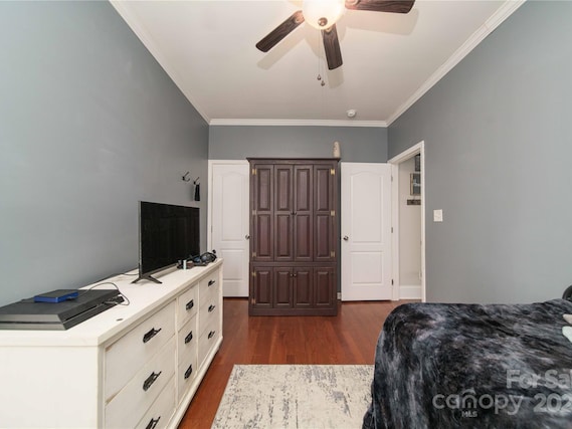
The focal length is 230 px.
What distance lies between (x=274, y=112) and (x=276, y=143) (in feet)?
1.58

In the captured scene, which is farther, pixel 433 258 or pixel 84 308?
pixel 433 258

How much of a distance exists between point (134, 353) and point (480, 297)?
2402mm

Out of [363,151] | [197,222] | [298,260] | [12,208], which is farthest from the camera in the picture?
[363,151]

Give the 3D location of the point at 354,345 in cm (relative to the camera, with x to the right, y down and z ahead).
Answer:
(69, 132, 231)

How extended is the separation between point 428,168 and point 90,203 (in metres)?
3.04

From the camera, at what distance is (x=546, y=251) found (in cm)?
136

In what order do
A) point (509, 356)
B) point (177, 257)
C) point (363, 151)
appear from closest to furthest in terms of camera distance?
point (509, 356) → point (177, 257) → point (363, 151)

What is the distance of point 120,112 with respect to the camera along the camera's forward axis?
1.66 metres

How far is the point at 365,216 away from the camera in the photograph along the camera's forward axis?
354cm

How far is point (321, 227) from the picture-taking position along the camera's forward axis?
3.10 meters

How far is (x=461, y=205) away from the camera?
6.73 feet

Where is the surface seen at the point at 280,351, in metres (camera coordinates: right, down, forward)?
(-0.04, 1.31, 2.21)

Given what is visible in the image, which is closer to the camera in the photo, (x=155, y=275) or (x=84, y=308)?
(x=84, y=308)

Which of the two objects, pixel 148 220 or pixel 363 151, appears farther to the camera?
pixel 363 151

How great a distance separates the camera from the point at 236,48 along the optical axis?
2082 mm

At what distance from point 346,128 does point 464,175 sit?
204 cm

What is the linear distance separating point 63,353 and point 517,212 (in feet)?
8.13

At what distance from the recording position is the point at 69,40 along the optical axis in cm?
128

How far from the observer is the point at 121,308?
101cm

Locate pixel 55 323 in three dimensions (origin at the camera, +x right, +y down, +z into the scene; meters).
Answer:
(-0.80, 0.38, 0.81)

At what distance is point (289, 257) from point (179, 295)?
1.82 m

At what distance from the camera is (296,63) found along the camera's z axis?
7.45ft
